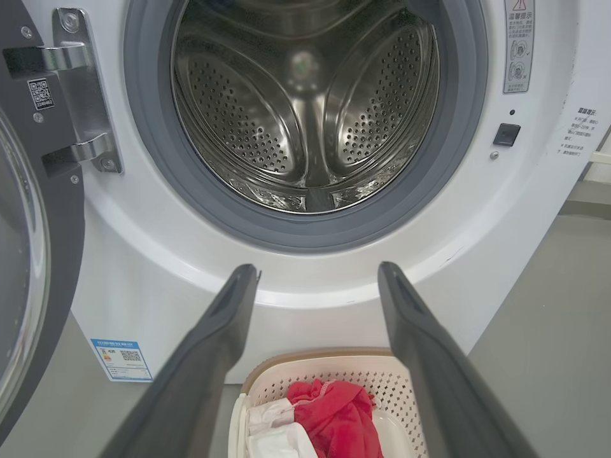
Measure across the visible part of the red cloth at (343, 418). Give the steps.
Physical size ≈ 10.4 cm
Edges: (294, 418), (371, 418)
Apparent size = 371 - 294 = 77 px
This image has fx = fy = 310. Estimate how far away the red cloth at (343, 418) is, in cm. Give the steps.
Distance = focal length * physical size / apparent size = 310 * 10.4 / 77 = 41.9 cm
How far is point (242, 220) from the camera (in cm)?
35.8
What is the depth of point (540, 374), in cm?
60.3
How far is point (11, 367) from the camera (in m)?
0.159
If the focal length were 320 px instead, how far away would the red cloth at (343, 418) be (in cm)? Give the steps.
Distance = focal length * physical size / apparent size = 320 * 10.4 / 77 = 43.2 cm
